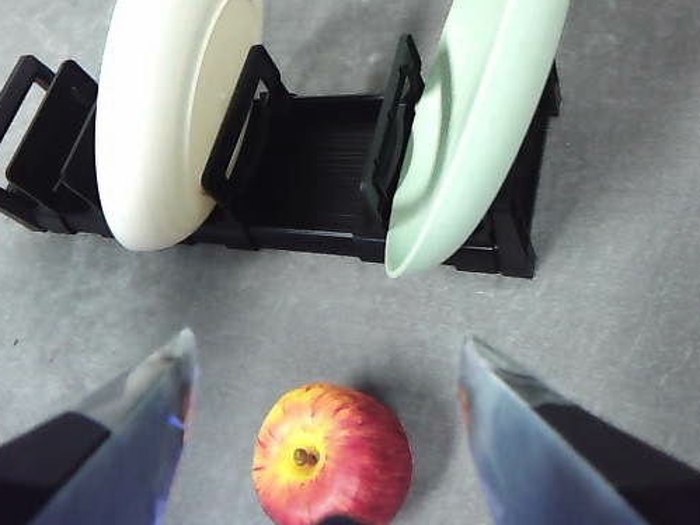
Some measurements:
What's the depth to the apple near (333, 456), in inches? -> 10.7 in
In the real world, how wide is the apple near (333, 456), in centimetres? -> 7.2 cm
